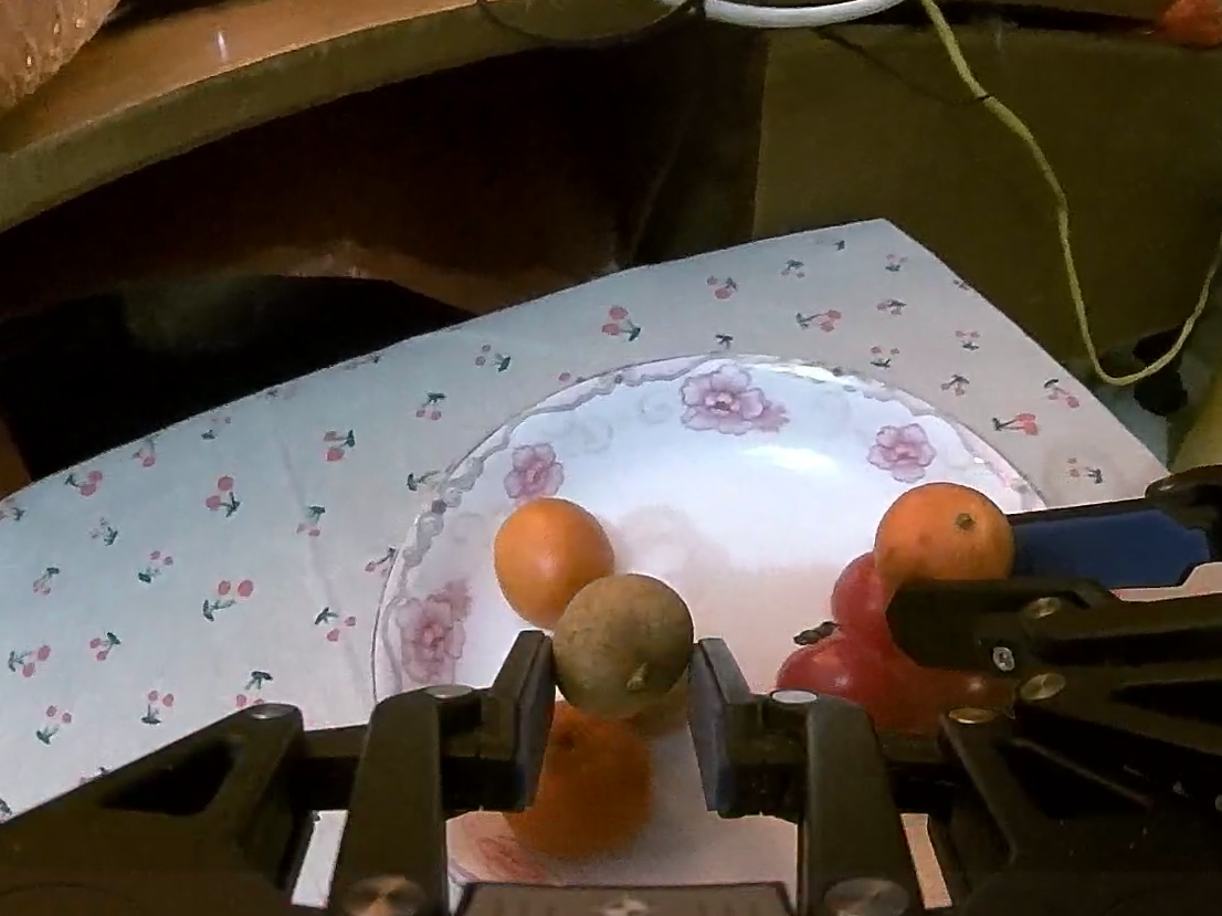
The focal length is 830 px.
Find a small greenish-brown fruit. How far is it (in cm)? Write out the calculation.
Position in the image: (625, 631)
Opposite edges: (623, 574), (623, 717)
Apparent size = 717 - 574 = 143 px
Physical size ≈ 2.7 cm
Distance from the camera = focal length × physical size / apparent size = 830 × 2.7 / 143 = 15.7 cm
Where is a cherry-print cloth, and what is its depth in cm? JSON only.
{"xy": [177, 581], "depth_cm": 24.0}
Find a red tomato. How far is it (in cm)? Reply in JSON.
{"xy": [859, 596], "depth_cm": 19.5}
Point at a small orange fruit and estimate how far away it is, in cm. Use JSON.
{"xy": [938, 532], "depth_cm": 16.7}
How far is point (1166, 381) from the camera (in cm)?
65.8
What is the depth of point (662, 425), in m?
0.250
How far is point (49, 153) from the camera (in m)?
0.185
